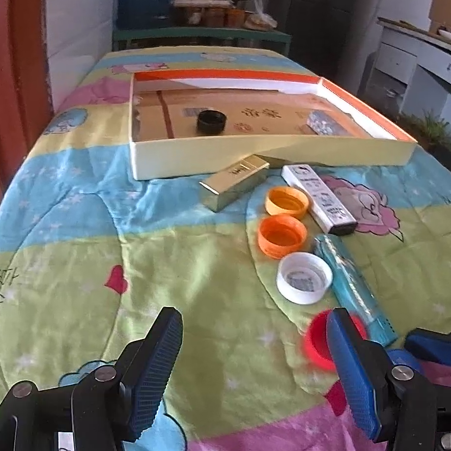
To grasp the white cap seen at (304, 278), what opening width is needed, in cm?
Around 3.2 centimeters.
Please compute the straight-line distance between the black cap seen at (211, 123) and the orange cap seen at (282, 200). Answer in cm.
Around 12.5 centimeters.
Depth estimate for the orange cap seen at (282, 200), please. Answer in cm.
Around 22.6 centimeters.
